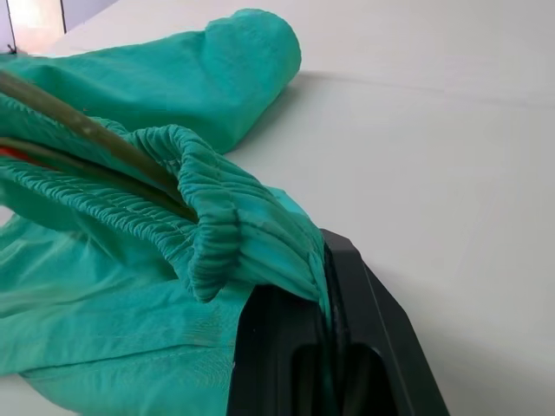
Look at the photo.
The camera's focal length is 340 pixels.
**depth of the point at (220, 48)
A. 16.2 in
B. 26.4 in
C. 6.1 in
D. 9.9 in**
D

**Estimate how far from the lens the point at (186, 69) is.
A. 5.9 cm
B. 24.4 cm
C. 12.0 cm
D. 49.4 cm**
B

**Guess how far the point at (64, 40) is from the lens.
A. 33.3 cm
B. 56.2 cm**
B

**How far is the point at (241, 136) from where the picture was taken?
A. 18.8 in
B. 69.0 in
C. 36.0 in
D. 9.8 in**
D

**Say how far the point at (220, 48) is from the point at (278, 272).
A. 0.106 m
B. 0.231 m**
B

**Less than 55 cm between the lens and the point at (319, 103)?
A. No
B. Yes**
B

